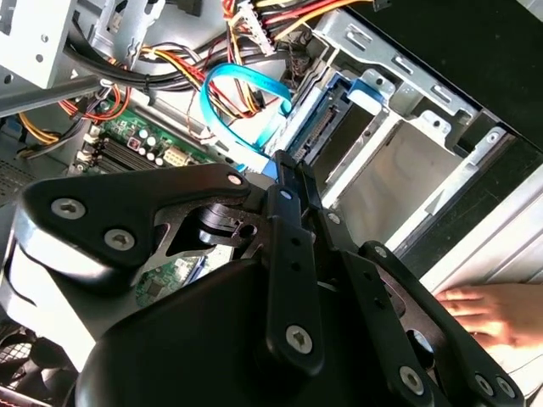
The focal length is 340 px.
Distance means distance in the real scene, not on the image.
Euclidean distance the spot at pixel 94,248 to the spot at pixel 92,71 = 8.3 in
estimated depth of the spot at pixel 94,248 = 2.6 in
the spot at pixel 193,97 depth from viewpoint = 12.3 in
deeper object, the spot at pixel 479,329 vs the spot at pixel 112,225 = The spot at pixel 479,329
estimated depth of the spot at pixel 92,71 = 9.0 in
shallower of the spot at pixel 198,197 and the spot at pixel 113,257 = The spot at pixel 113,257
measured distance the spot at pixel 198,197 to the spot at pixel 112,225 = 1.2 in
